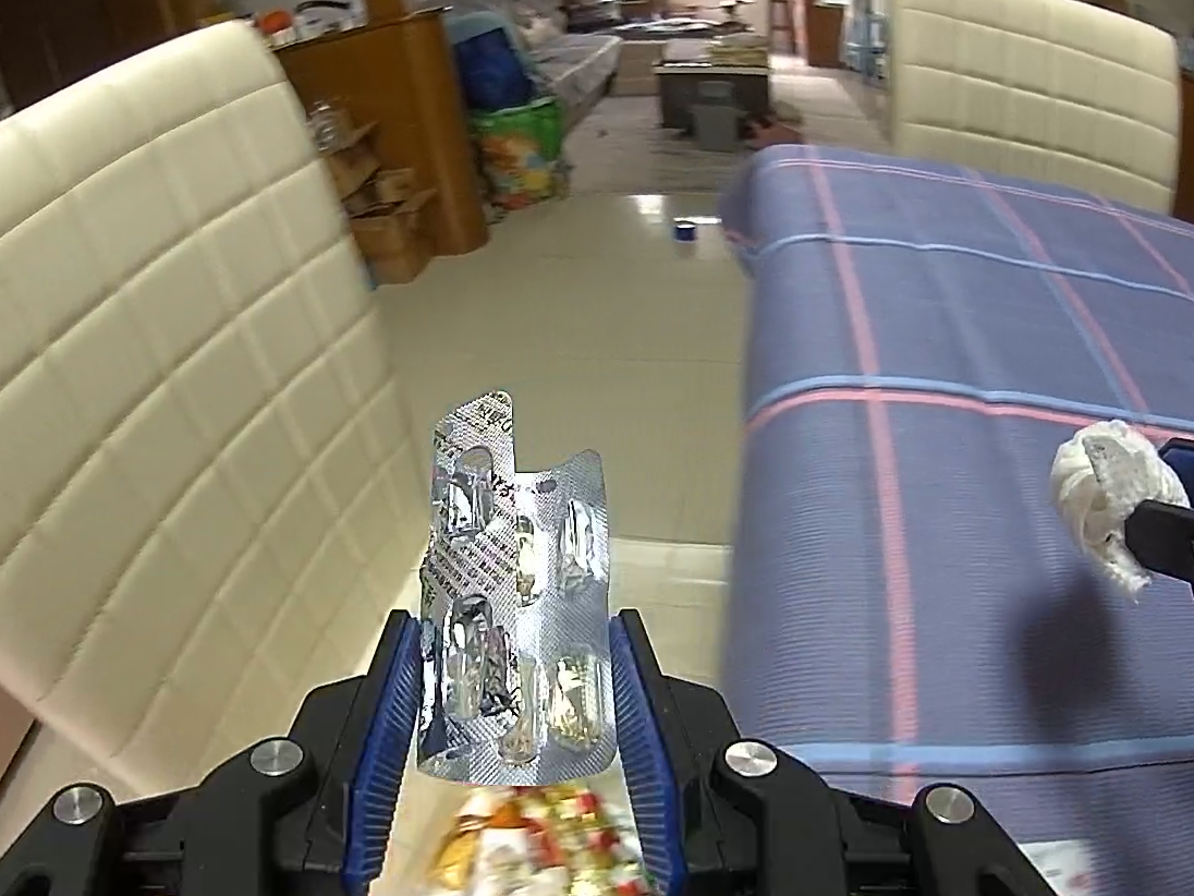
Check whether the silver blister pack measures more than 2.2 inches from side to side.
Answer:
No.
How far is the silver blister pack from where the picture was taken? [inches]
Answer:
4.6 inches.
